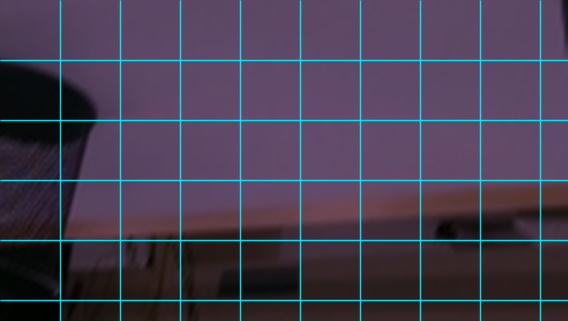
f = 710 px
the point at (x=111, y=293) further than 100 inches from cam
no
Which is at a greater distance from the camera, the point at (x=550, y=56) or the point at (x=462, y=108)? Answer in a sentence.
In terms of distance to the camera, between the point at (x=550, y=56) and the point at (x=462, y=108) the larger belongs to the point at (x=462, y=108).
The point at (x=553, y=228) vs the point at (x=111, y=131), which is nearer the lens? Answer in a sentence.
In the depth comparison of the point at (x=553, y=228) and the point at (x=111, y=131), the closer one is the point at (x=111, y=131).
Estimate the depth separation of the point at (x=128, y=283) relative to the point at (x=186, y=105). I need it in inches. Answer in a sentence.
The range offset of the point at (x=128, y=283) beyond the point at (x=186, y=105) is 56.5 inches.
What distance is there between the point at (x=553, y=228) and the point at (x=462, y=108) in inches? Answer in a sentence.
Between the point at (x=553, y=228) and the point at (x=462, y=108), the distance is 65.1 inches.
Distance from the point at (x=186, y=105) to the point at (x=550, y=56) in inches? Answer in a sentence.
distance from the point at (x=550, y=56) to the point at (x=186, y=105) is roughly 7.2 inches
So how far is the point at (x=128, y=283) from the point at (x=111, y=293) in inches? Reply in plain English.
Straight-line distance, the point at (x=128, y=283) to the point at (x=111, y=293): 1.9 inches.
